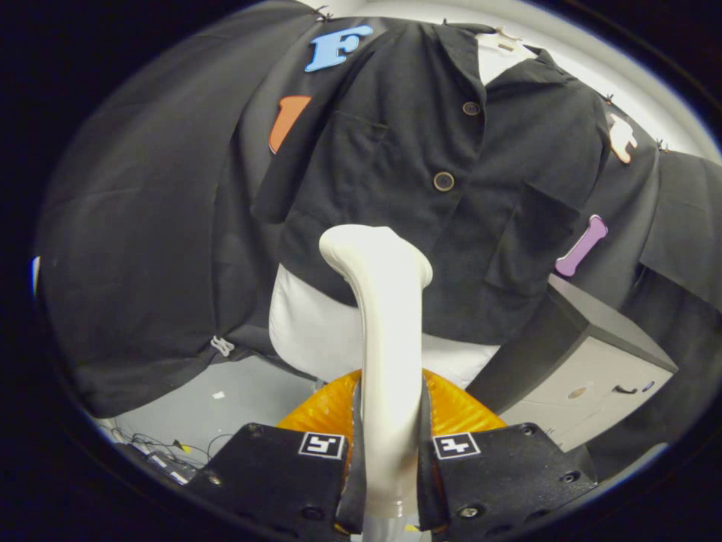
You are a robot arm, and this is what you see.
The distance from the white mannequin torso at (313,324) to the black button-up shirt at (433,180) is 9.5 inches.
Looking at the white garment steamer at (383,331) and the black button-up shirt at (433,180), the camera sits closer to the white garment steamer.
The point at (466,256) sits 10.0 inches from the camera.
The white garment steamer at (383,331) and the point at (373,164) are 8.3 inches apart.
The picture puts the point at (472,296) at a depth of 10.4 inches.
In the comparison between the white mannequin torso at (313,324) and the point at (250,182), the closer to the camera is the white mannequin torso at (313,324).
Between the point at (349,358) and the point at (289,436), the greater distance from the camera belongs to the point at (349,358).
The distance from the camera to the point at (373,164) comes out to 9.6 inches.
